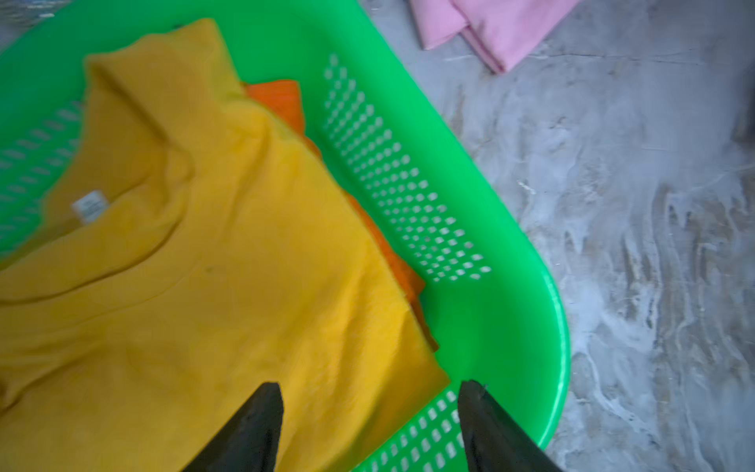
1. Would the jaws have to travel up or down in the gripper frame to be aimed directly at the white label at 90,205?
up
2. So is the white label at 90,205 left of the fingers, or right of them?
left
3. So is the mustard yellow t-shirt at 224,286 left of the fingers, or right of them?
left
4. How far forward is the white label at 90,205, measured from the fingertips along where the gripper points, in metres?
0.061
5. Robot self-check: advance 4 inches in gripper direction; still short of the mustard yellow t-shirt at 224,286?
No.
